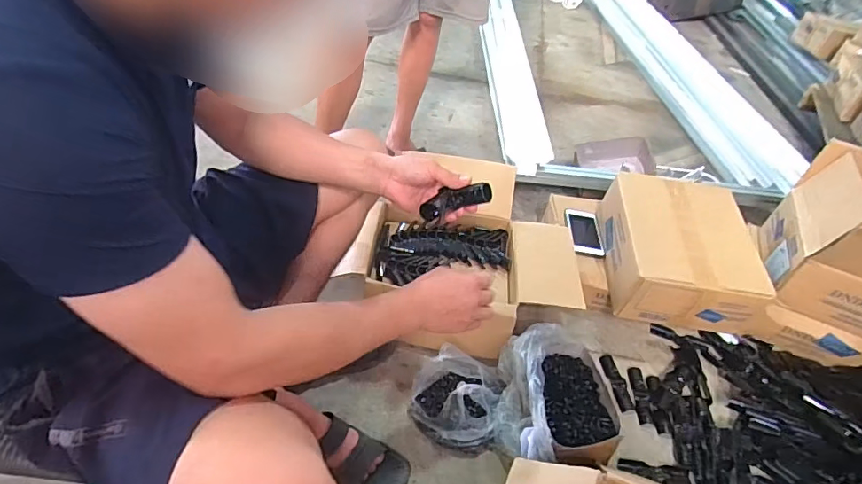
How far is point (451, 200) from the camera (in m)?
0.721
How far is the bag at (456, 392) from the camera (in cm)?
90.2
